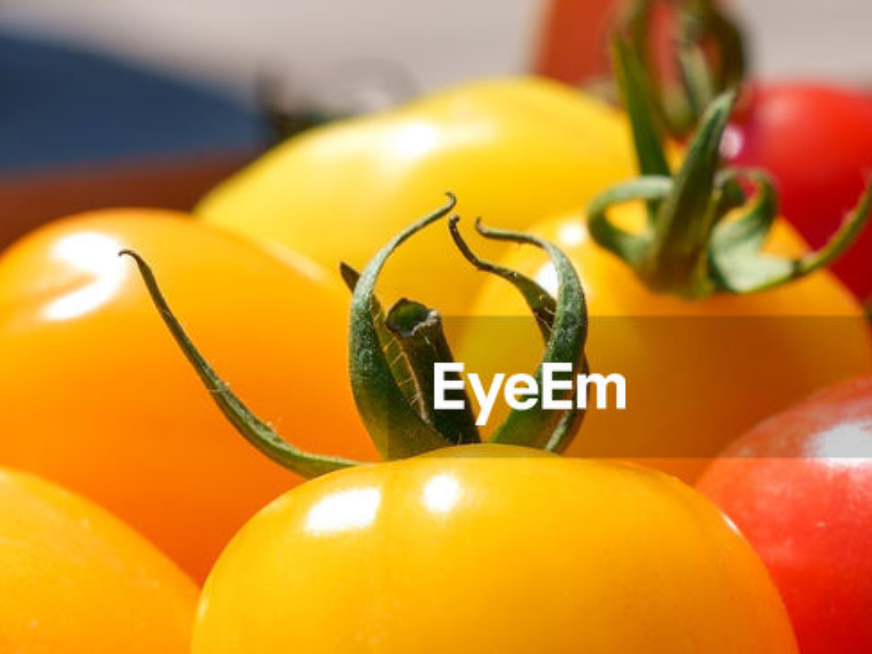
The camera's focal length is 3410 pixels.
Q: Range to the yellow tomato at x=427, y=165?
A: 0.264 meters.
Q: dist the orange tomato at x=140, y=388 to the tomato calyx at x=413, y=360?
A: 0.037 meters.
Q: Does the tomato calyx at x=413, y=360 lie beyond 0.09 meters of the camera?
A: Yes.
Q: depth of the orange tomato at x=140, y=388
A: 0.236 meters.
